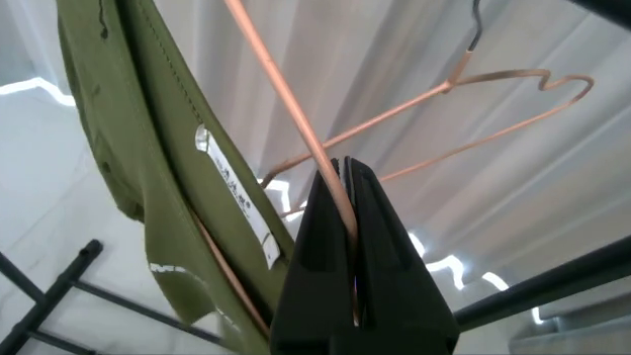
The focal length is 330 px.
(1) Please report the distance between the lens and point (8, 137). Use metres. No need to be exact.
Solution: 1.12 metres.
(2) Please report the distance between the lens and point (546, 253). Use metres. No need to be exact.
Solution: 1.08 metres.
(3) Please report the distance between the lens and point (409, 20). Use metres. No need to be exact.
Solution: 0.72 metres.
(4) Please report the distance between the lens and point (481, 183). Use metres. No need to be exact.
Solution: 1.00 metres.
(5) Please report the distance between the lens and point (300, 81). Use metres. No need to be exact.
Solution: 0.92 metres.
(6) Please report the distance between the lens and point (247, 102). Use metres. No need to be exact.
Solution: 1.05 metres.
